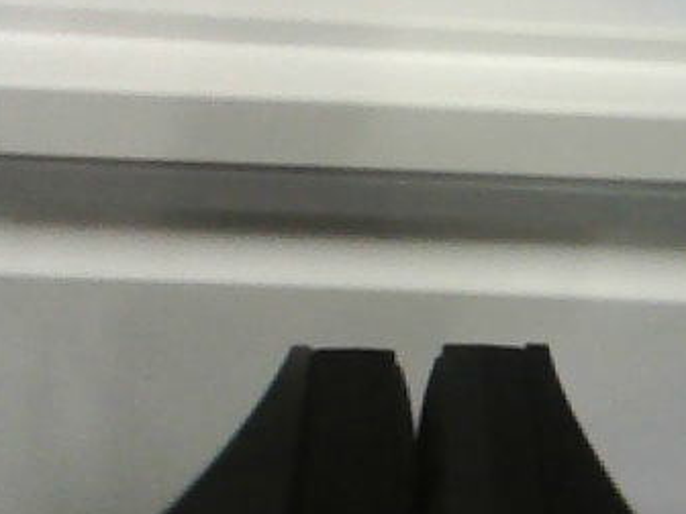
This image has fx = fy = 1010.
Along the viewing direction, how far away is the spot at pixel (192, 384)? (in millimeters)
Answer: 351 millimeters.
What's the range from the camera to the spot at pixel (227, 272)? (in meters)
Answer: 0.316 meters.
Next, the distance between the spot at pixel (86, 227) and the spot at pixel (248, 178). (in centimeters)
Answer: 6.0 centimeters.
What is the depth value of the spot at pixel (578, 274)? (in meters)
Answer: 0.307 meters.
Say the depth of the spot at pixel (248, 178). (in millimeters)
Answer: 287 millimeters.
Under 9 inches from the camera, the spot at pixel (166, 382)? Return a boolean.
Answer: False
